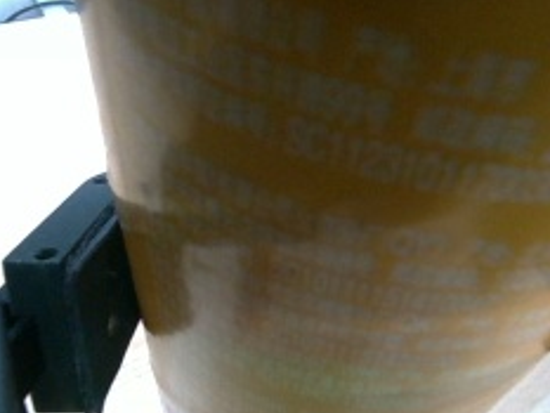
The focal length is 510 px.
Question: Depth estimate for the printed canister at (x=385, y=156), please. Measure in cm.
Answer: About 4.5 cm

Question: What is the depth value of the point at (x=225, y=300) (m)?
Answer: About 0.065 m

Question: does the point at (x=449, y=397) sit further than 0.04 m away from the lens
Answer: Yes

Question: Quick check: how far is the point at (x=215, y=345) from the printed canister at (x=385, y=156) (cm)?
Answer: About 4.1 cm

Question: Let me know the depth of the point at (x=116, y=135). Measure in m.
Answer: About 0.061 m

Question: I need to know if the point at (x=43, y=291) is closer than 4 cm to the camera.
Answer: No

